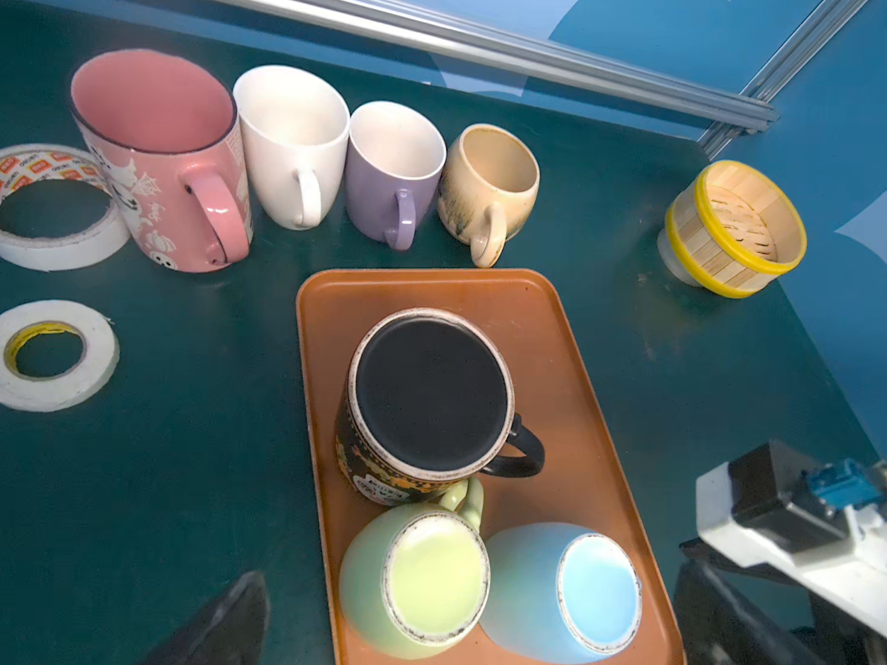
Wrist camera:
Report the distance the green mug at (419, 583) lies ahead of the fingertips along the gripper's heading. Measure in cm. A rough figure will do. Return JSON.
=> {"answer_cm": 7}
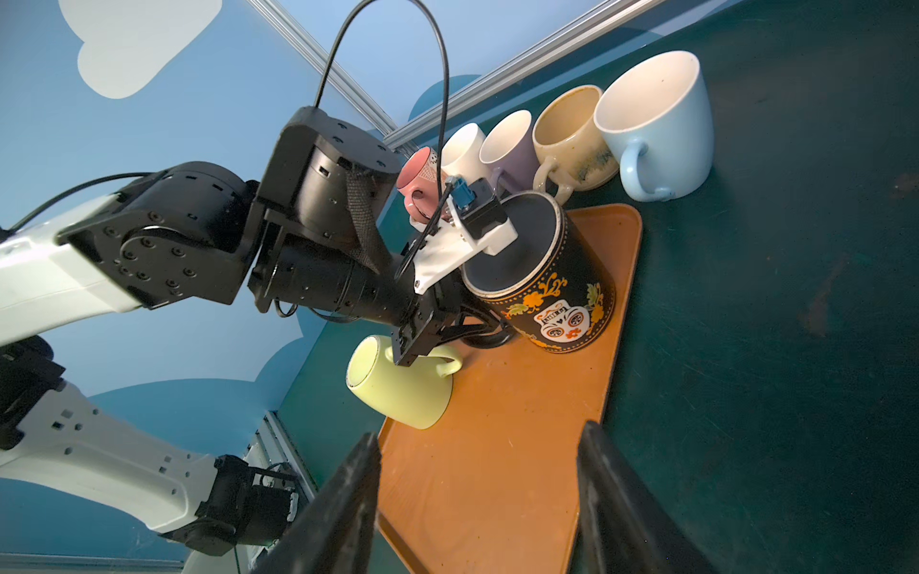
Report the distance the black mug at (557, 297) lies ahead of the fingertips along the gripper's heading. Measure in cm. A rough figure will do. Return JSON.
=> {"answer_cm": 15}
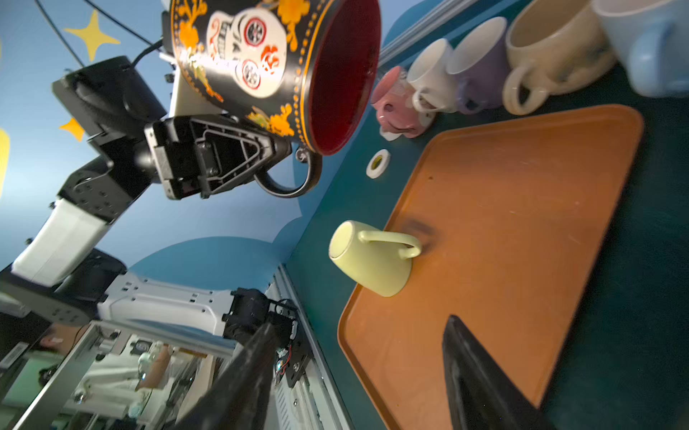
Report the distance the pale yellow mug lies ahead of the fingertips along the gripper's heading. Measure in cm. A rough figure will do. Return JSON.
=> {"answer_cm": 20}
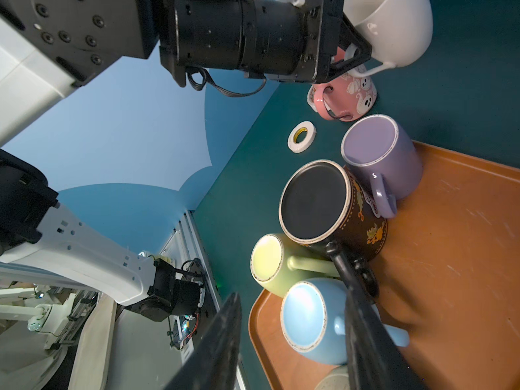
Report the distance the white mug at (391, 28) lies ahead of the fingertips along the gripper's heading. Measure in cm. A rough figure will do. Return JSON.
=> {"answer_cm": 21}
